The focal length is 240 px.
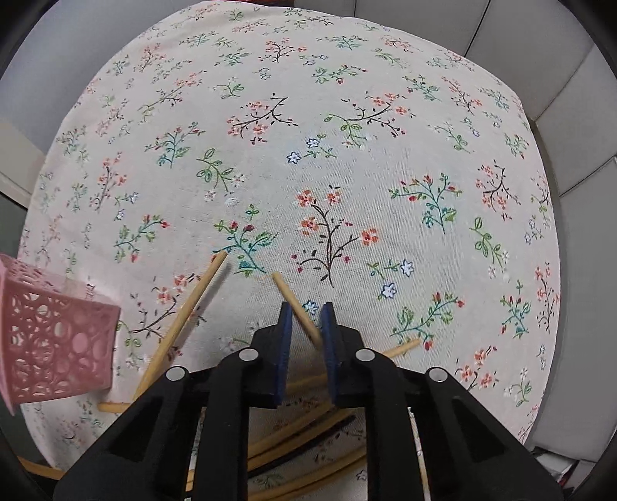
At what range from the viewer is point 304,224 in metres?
0.138

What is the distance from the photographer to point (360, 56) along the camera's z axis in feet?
0.593

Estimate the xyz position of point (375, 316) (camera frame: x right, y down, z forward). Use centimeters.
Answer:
(3.7, 3.6, 12.4)

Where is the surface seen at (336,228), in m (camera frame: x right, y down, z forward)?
(0.016, -0.013, 0.137)

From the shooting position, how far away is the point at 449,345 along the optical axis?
0.118m

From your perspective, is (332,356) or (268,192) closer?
(332,356)

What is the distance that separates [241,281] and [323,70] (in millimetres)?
197

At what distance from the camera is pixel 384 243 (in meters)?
0.135

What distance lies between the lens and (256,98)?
165mm

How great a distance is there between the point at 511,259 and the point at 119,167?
1.094 ft

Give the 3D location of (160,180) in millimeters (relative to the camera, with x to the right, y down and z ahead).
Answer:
(-110, -54, 147)

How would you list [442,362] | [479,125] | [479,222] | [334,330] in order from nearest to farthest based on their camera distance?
[334,330] < [442,362] < [479,222] < [479,125]

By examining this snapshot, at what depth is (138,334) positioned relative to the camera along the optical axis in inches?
4.75

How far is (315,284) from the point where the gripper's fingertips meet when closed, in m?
0.019

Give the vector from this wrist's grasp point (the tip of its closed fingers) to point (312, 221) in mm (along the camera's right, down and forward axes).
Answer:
(1, -54, 9)

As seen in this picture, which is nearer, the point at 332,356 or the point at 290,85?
the point at 332,356

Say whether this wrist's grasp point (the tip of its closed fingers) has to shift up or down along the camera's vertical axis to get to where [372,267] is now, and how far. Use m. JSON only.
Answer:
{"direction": "up", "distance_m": 0.028}

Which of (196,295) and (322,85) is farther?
(322,85)

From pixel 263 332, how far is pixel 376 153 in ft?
0.437

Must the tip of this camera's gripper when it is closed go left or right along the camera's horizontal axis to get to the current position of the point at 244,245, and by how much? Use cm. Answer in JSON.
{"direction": "left", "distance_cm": 3.8}

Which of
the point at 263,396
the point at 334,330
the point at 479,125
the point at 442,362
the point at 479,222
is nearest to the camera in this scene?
the point at 263,396

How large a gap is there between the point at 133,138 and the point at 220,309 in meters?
0.184

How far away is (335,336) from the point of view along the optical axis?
9.1 centimetres

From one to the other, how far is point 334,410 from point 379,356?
0.199ft

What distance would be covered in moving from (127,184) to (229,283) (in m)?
0.128

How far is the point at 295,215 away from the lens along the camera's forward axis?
0.139 meters

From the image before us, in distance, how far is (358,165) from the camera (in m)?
0.148
